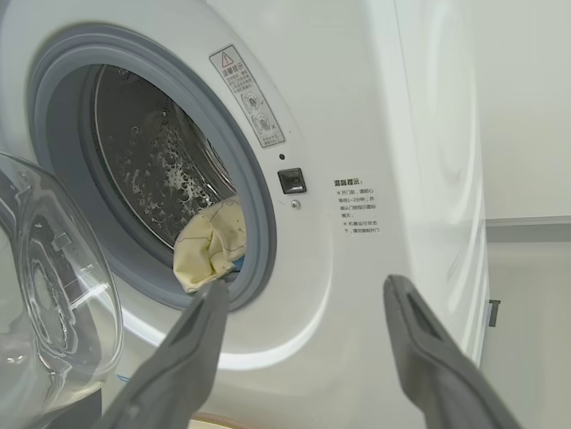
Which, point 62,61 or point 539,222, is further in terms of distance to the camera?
point 539,222

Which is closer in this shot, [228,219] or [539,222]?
[228,219]

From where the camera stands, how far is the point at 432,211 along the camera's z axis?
340 millimetres

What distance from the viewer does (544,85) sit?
70.9 cm

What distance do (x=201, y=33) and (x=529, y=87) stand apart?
67.6 cm

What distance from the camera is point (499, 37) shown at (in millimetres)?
702

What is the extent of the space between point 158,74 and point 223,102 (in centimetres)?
5.9

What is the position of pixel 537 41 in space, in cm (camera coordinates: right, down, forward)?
(44.6, -30.7, 68.1)

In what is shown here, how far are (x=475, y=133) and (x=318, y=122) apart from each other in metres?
0.378

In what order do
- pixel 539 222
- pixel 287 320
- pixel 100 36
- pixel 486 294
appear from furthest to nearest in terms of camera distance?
pixel 539 222 > pixel 486 294 > pixel 287 320 > pixel 100 36

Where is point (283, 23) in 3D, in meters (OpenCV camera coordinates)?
(-0.001, -0.120, 0.253)

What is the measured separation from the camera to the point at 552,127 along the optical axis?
2.417ft

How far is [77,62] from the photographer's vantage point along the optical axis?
1.237ft

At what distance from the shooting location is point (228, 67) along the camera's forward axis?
0.304m

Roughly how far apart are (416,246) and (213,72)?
0.207m

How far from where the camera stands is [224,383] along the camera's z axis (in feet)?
1.710

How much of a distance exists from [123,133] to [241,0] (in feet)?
1.188

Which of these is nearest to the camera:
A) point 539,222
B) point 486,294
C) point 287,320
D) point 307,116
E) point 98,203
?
point 307,116

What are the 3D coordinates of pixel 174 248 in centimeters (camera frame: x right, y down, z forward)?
(-16.2, 4.9, 57.4)

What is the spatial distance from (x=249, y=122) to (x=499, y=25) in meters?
0.615

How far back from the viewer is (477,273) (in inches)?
23.00

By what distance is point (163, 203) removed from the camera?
24.04 inches
